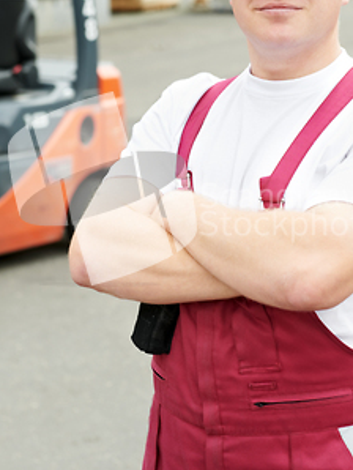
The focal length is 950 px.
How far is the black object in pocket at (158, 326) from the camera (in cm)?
165.1
